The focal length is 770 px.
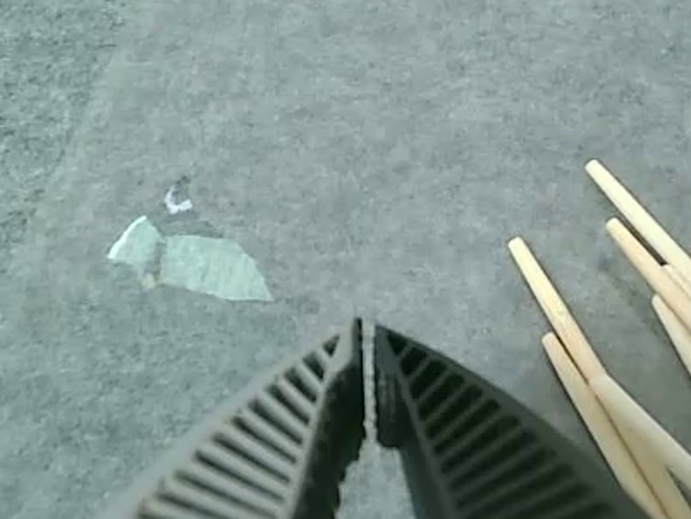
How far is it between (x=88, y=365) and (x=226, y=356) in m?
0.04

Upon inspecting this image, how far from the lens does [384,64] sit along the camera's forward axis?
0.863ft

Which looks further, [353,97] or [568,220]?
[353,97]

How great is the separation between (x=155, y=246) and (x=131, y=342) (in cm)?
3.1

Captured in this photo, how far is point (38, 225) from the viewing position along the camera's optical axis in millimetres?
256

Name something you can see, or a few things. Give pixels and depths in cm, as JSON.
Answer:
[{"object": "mat", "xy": [394, 7], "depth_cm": 27.6}]

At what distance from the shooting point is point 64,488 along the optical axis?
0.695ft

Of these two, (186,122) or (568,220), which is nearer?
(568,220)

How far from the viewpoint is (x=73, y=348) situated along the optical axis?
0.23 metres

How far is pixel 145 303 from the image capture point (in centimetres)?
23.4

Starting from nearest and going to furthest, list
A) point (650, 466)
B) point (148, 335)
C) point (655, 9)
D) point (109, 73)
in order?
point (650, 466), point (148, 335), point (655, 9), point (109, 73)

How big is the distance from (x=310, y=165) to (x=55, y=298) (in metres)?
0.09

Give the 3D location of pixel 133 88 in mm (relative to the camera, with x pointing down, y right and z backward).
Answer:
(-60, -74, -279)

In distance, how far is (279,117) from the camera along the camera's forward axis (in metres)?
0.26

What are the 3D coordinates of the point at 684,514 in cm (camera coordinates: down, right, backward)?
(5.8, 7.7, -17.3)

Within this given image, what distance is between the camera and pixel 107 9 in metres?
0.30

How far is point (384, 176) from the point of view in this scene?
240 mm

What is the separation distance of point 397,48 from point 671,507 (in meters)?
0.17
